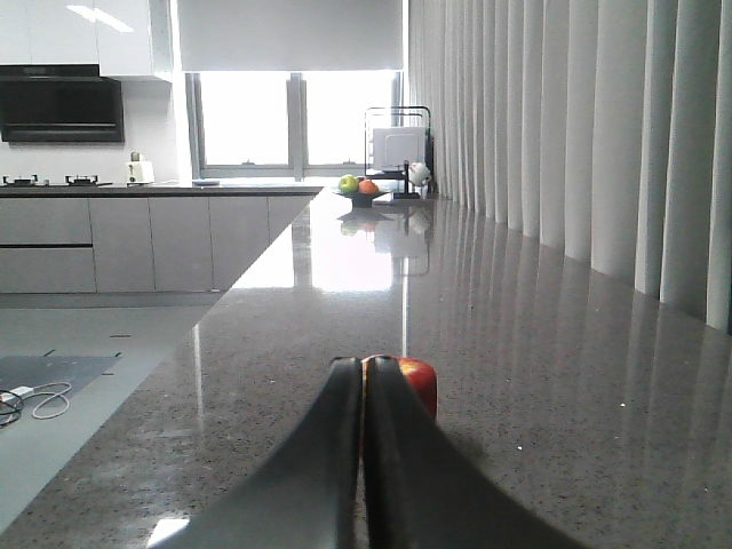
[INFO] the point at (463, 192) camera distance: 2.41 meters
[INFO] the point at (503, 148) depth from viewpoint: 1.74 meters
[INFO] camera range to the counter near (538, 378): 0.55 meters
